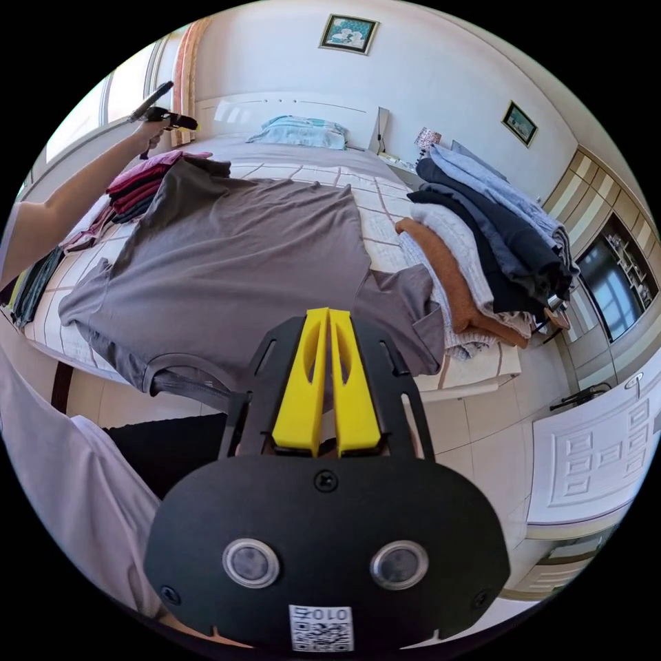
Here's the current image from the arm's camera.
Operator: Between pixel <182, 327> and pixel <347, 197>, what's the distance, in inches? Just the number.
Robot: 24.5
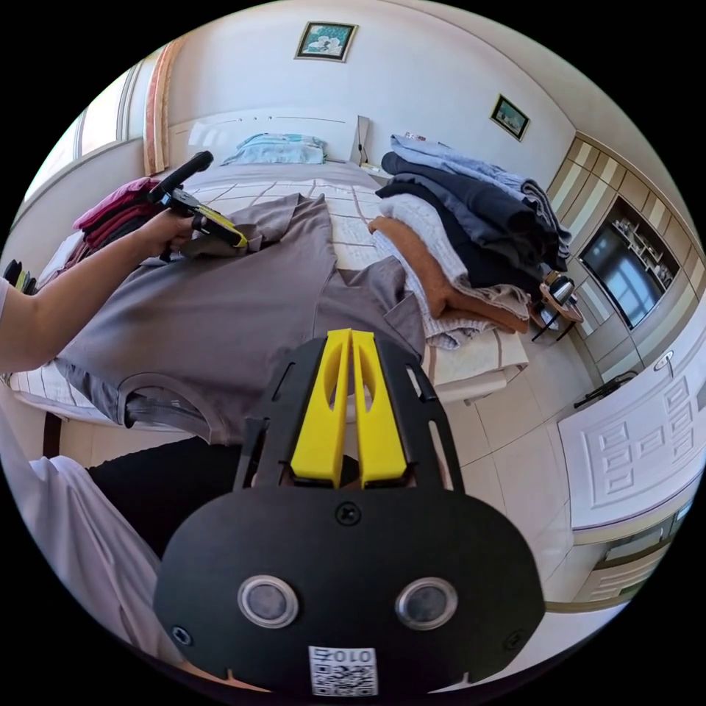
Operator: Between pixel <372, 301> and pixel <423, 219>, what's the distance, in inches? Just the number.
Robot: 6.6
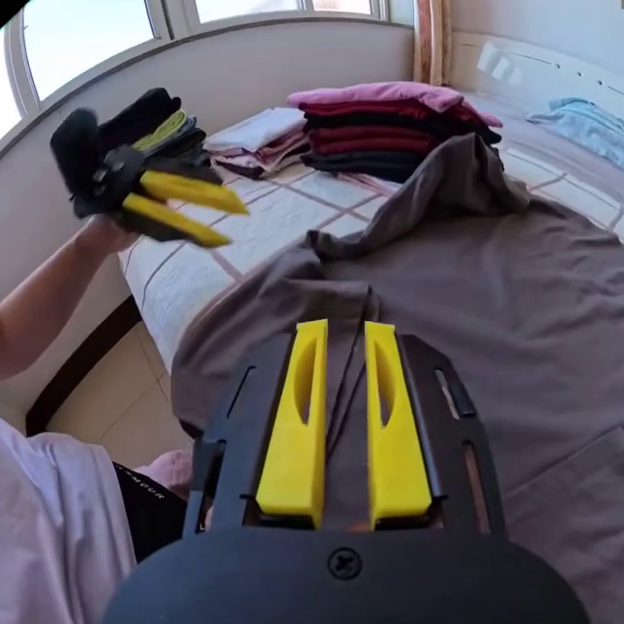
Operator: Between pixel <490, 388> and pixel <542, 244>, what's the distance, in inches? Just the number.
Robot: 11.6
